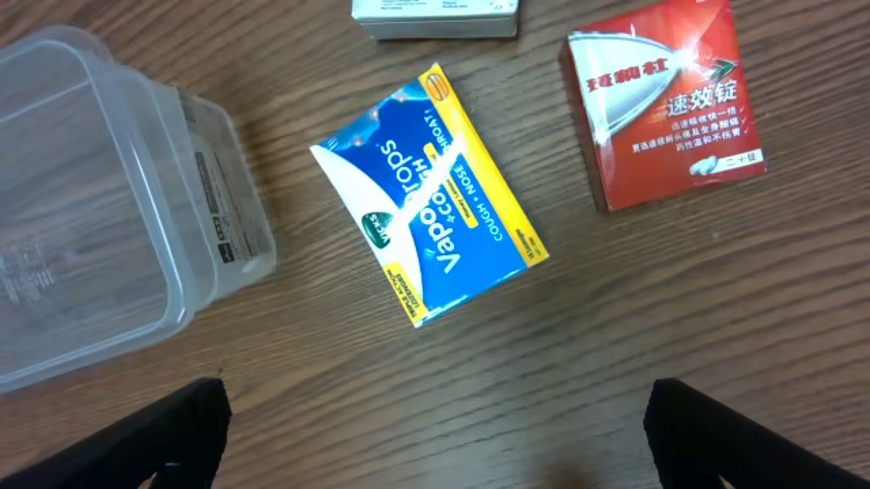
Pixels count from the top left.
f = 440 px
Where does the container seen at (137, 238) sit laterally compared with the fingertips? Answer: left 19.8 centimetres
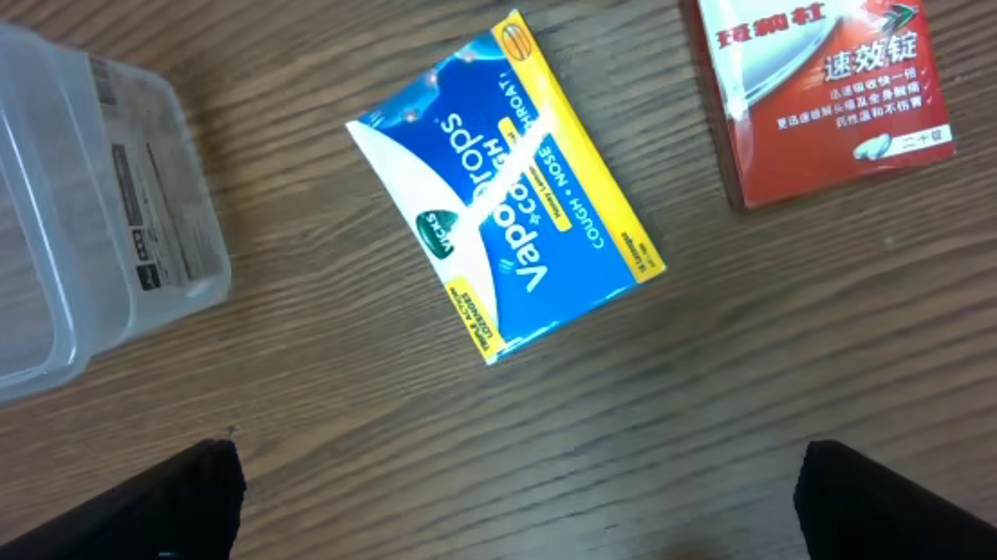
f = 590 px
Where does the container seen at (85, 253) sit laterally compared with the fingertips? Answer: left 14.1 centimetres
